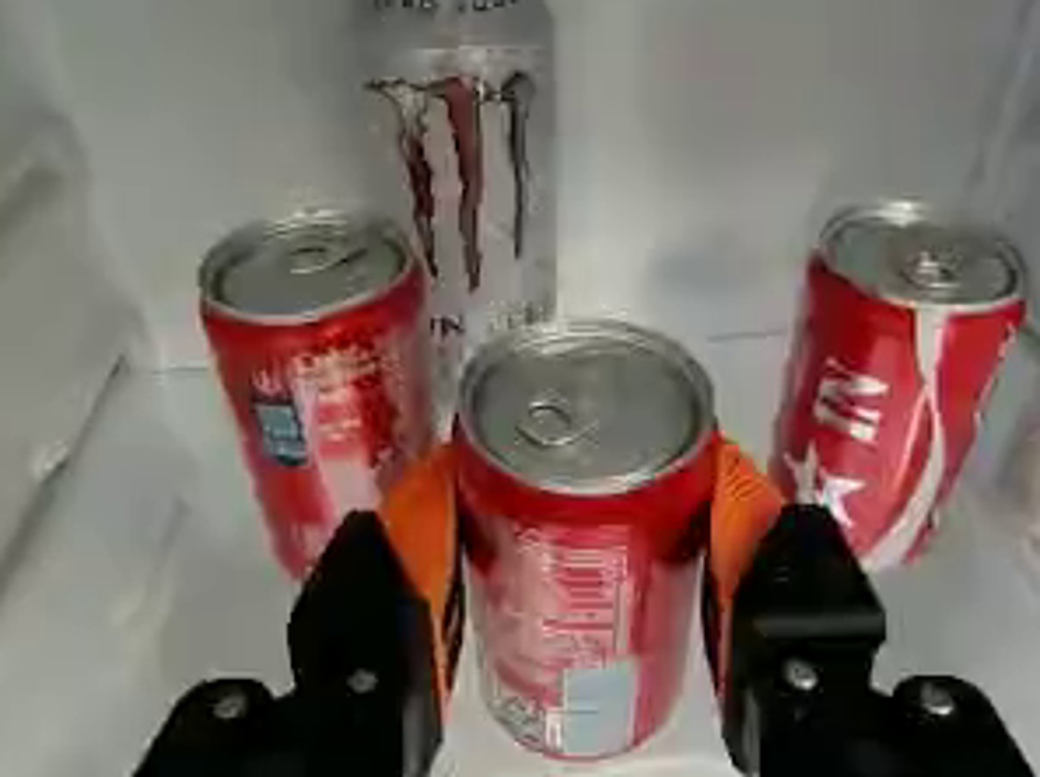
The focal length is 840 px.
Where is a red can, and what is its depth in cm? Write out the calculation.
Position in the image: (313, 302)
Opposite edges: (237, 412), (424, 353)
Size in pixels = sqrt((424 - 237)^2 + (412 - 353)^2) = 196 px
Real size: about 4.7 cm
Depth = focal length * real size / size in pixels = 840 * 4.7 / 196 = 20.1 cm
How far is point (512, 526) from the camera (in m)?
0.165
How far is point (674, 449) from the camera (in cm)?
16.7
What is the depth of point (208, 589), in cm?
38.7
